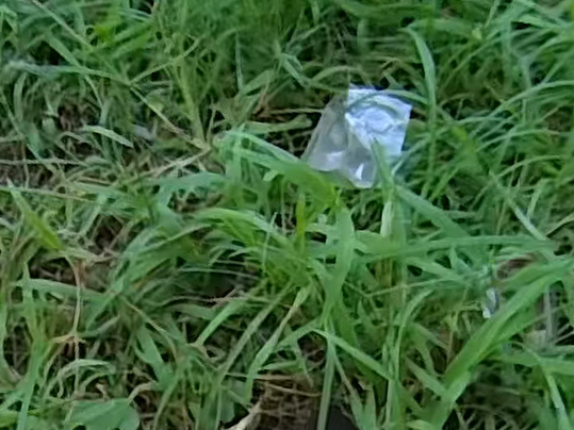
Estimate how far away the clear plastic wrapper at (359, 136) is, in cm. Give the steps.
Opposite edges: (392, 93), (353, 185)
Actual size: about 7.9 cm
Apparent size = sqrt((392 - 353)^2 + (185 - 93)^2) = 100 px
Focal length: about 770 px
Depth = focal length * actual size / apparent size = 770 * 7.9 / 100 = 60.8 cm
